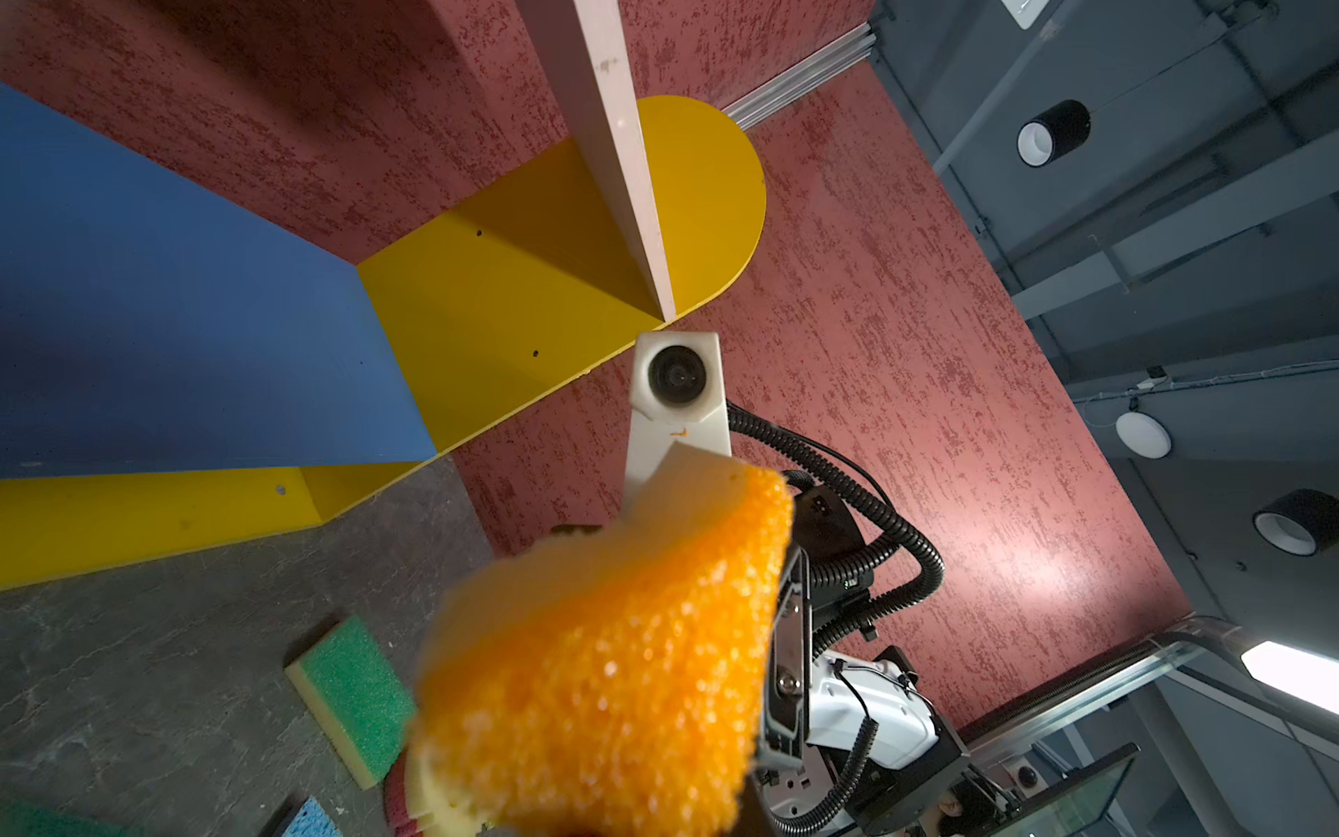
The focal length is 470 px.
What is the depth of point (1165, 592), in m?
0.733
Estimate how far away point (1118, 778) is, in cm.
61.3
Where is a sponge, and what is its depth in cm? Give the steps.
Location: (356, 695)
Opposite edges: (319, 640), (396, 758)
Apparent size = sqrt((396 - 319)^2 + (758 - 640)^2) = 141 px
True size ≈ 11.7 cm
Distance from the camera = focal length * true size / apparent size = 470 * 11.7 / 141 = 39.0 cm
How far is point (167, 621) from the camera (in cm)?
32.0
